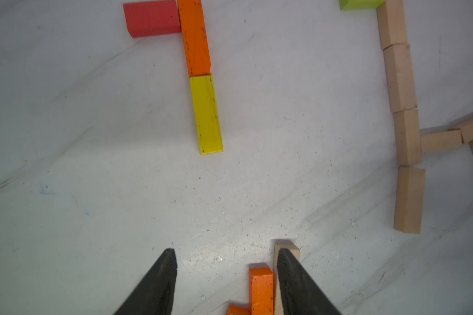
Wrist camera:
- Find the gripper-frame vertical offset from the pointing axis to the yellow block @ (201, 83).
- Up: 2.3 inches.
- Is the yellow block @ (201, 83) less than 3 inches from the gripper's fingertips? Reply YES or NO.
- NO.
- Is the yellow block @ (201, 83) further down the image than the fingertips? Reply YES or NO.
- NO.
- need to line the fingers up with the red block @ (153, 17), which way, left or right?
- Left.
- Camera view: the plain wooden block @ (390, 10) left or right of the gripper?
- Right.
